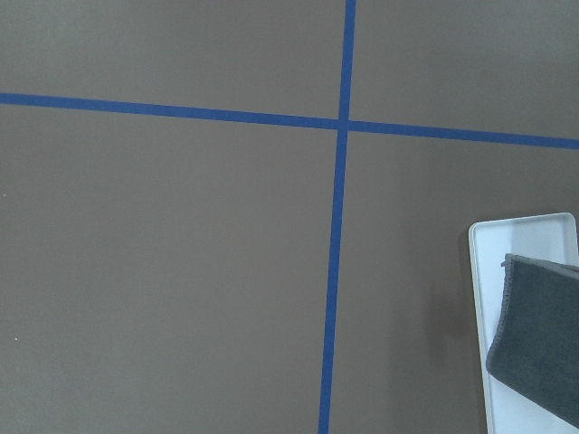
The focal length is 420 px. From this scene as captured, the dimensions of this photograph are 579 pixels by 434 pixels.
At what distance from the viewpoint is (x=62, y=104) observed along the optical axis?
38.2 cm

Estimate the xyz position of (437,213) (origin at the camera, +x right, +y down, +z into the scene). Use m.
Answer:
(0.142, -0.005, 0.405)

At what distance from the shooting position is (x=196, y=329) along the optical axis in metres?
0.39

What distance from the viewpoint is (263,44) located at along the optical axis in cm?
39.6

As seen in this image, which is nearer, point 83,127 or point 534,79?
point 83,127

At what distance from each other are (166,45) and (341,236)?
24.1 centimetres

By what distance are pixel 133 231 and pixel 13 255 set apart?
108mm

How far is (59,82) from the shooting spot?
0.38 metres

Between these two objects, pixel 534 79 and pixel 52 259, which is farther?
pixel 534 79

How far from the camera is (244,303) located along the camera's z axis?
0.39 metres

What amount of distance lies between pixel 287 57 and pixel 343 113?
0.07 metres

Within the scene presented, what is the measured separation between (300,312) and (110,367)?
0.18 m

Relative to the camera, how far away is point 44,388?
377mm

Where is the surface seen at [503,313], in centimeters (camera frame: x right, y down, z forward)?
(18.4, 8.1, 36.2)

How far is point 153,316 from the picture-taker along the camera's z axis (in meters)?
0.39

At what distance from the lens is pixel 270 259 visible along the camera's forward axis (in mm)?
394

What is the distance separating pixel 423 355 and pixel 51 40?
45.5cm

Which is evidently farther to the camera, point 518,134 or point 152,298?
point 518,134

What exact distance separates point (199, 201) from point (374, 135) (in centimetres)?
17.7

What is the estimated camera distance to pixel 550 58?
415mm

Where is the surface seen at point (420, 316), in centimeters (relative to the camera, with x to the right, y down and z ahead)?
(12.5, 9.3, 40.3)
